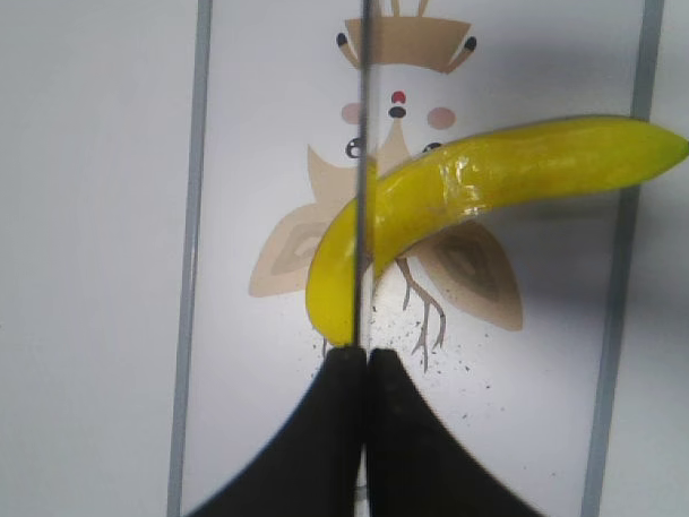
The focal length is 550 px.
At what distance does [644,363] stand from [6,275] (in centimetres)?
36.4

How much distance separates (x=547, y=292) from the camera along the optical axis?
0.268m

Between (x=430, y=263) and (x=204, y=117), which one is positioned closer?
(x=430, y=263)

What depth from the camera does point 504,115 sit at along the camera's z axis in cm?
26.3

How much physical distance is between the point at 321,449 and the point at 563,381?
0.731ft

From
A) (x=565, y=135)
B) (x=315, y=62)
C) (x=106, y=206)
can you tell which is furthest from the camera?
(x=106, y=206)

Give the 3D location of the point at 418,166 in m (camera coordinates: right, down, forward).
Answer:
(0.033, -0.041, 0.247)

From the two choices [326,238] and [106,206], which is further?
[106,206]

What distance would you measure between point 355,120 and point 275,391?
153 millimetres

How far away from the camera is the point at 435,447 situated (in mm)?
81

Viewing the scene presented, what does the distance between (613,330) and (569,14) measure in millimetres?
148

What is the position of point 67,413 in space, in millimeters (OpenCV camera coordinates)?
(-172, 96, 353)

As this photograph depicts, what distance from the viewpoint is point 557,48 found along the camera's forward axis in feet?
0.831

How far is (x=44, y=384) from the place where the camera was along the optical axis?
13.93 inches

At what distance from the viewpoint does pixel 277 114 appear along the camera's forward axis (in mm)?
288

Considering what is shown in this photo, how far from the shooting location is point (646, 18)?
9.58 inches

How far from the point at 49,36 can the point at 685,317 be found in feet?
1.198

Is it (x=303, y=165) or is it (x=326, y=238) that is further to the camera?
(x=303, y=165)

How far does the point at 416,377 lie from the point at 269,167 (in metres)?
0.134

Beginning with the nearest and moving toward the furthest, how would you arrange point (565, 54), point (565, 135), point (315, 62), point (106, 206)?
point (565, 135), point (565, 54), point (315, 62), point (106, 206)

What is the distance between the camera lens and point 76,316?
1.118ft

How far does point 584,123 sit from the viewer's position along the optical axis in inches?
9.23

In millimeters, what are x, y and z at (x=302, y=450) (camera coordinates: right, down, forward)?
(-6, 27, 80)
